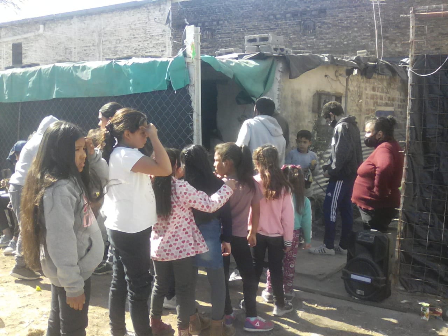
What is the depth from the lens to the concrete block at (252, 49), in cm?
718.4
